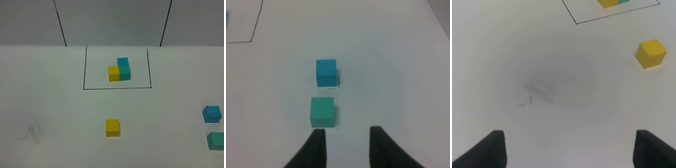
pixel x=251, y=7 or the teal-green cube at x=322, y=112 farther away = pixel x=251, y=7
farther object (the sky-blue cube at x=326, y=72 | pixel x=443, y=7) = pixel x=443, y=7
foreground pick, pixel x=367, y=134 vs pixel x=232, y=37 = pixel x=367, y=134
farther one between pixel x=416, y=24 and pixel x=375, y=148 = pixel x=416, y=24
